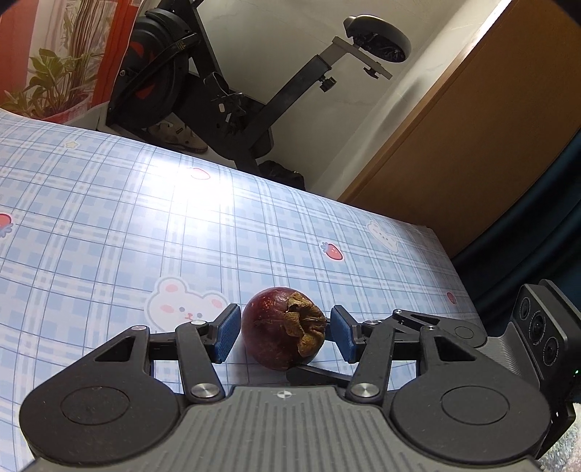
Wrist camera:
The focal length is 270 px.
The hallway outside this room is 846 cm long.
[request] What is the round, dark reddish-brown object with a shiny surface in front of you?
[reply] It looks like a plum or a similar dark round fruit.
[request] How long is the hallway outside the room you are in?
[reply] The hallway is 846 cm long.
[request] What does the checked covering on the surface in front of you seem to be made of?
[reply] Fabric or soft vinyl
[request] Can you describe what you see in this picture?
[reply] A dark round fruit sits between the black fingers of your gripper on a blue-and-white checked covering, with what looks like exercise equipment, a leafy plant and a brown panel in the background.
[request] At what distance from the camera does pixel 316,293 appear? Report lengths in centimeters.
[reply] 26.8 cm
